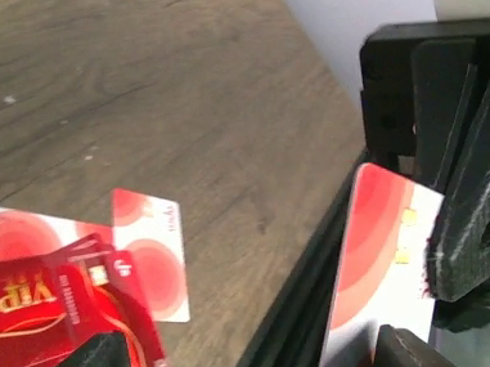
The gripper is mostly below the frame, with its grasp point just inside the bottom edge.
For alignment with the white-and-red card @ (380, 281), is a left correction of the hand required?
nope
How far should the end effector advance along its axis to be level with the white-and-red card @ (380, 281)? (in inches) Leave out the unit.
0.4
